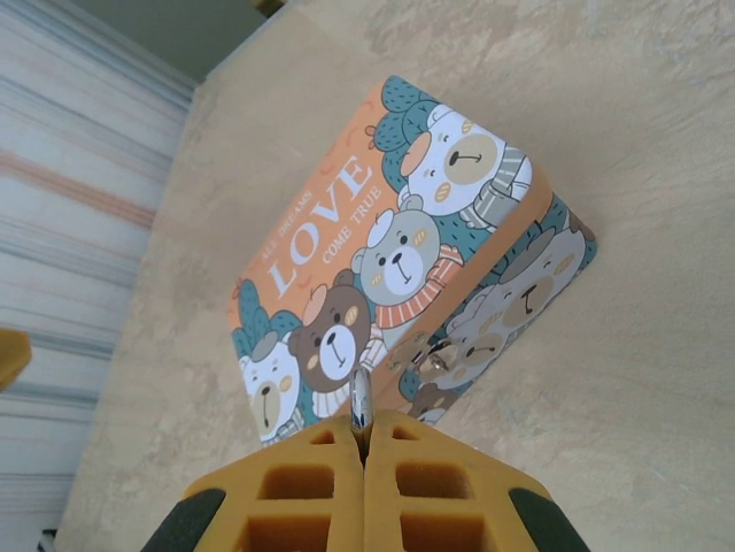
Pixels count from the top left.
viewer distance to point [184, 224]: 0.605 meters
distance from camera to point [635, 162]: 0.207 meters
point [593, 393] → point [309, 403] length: 0.122 meters
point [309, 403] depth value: 0.202 meters
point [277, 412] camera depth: 0.216 meters
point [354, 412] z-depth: 0.087 meters
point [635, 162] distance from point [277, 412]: 0.204 meters
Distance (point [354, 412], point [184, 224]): 0.578 meters
